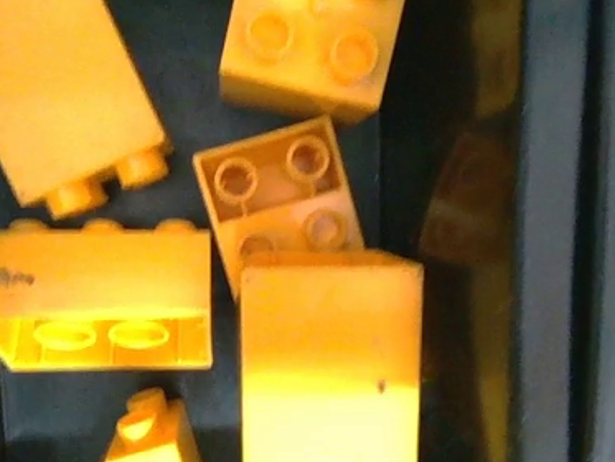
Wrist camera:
How far off is the glossy black bin at (558, 228) from the surface at (183, 53)? I need it in inches.
=> roughly 4.0 inches
Which of the yellow bricks at (330, 395) and the glossy black bin at (558, 228) is the camera farther from?
=> The yellow bricks is the farther one.
Would you say the surface at (447, 121) or the surface at (553, 27) is farther from the camera?
=> The surface at (447, 121), it's more distant.
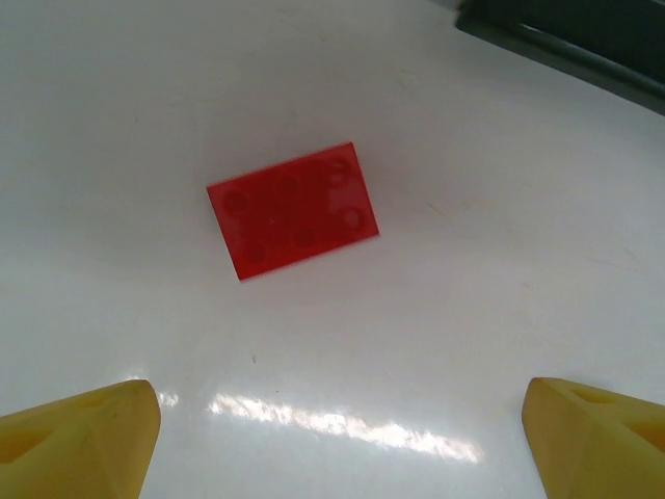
How far off is the surface at (398, 35) from the lone red brick at (293, 210)? I need it in inches.
=> roughly 2.9 inches
